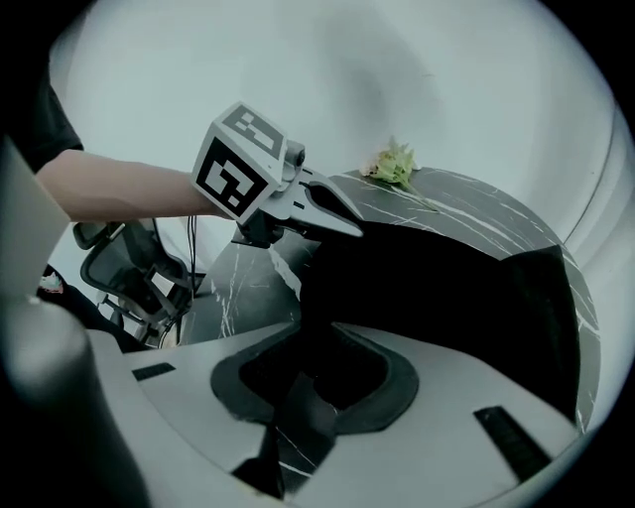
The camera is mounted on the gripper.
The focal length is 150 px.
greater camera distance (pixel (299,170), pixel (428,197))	pixel (428,197)
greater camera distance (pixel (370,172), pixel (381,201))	pixel (370,172)
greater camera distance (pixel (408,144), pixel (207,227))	pixel (207,227)
